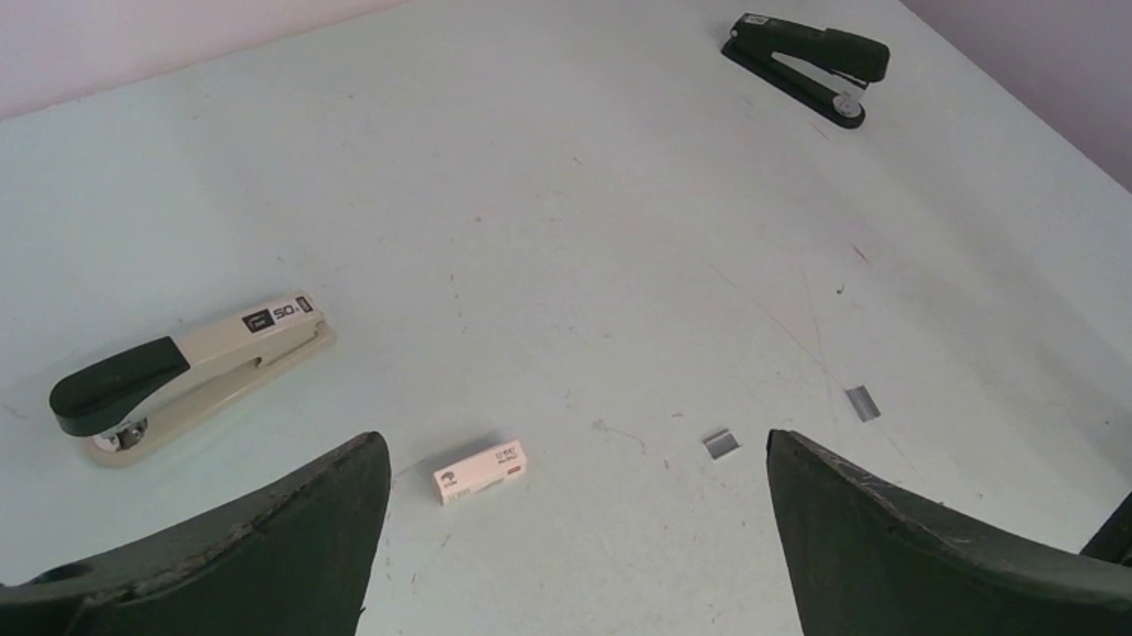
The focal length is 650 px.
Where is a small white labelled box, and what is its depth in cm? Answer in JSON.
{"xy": [498, 465], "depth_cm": 38.8}
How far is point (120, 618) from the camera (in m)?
0.063
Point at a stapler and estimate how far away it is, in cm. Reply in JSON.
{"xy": [141, 394], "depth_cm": 35.0}
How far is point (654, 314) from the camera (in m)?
0.488
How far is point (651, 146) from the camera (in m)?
0.564
